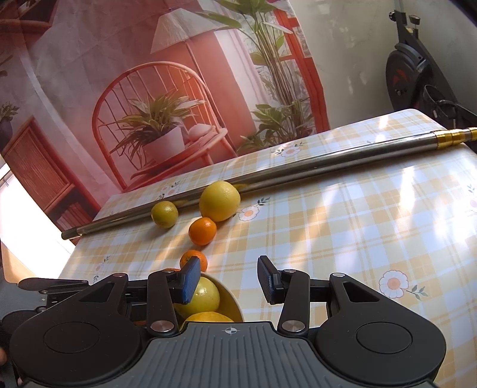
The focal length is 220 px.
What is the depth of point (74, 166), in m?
0.596
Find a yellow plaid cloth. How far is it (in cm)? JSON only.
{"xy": [396, 225], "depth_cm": 19.4}
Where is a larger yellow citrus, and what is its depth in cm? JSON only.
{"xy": [219, 201], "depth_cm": 30.3}
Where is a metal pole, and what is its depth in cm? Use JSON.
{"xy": [337, 161], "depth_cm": 28.6}
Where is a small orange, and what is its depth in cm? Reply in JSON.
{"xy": [202, 231], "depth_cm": 29.3}
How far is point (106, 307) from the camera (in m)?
0.061
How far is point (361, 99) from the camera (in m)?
1.074
